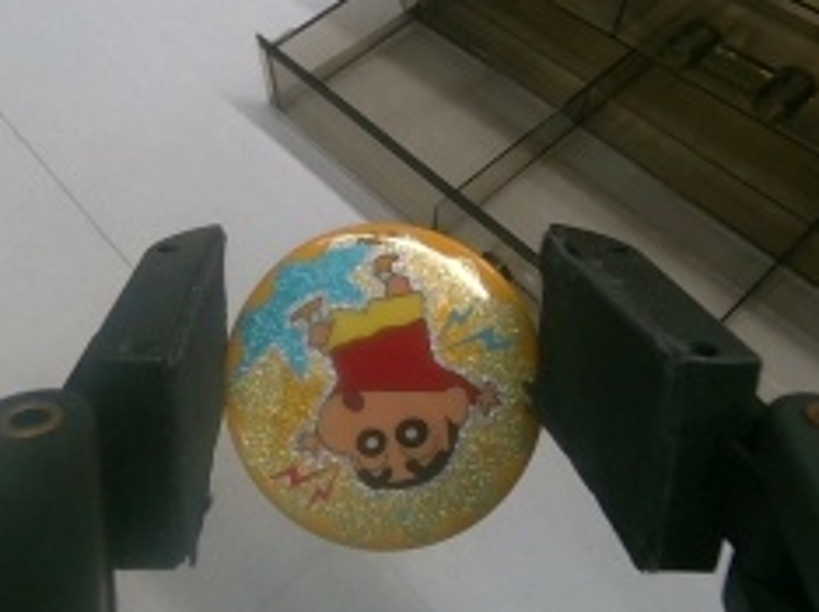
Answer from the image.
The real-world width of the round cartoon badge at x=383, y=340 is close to 3.5 centimeters.
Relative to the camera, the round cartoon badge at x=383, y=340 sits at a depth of 8.7 centimeters.
